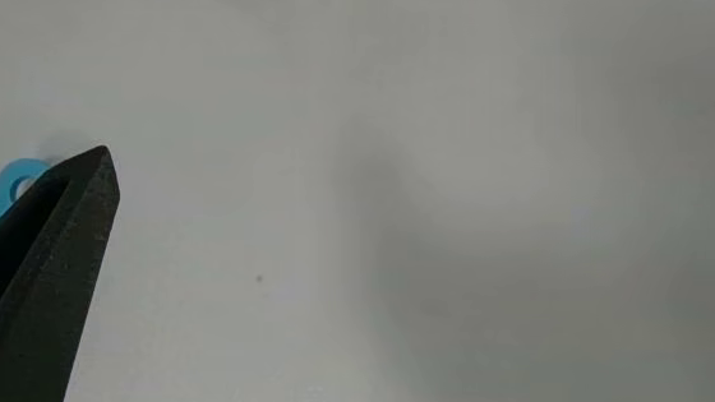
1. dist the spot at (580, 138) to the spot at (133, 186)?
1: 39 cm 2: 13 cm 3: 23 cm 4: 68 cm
2
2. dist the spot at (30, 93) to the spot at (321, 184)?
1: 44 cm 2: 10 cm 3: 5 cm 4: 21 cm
2
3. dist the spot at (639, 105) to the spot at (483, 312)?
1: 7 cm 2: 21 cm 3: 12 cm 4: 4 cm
1
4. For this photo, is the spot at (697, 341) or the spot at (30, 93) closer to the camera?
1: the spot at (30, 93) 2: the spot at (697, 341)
2
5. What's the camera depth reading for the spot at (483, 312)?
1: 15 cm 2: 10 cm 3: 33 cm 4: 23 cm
4
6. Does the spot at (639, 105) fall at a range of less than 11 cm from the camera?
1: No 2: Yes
1
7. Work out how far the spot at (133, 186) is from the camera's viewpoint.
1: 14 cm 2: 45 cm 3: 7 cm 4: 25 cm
4
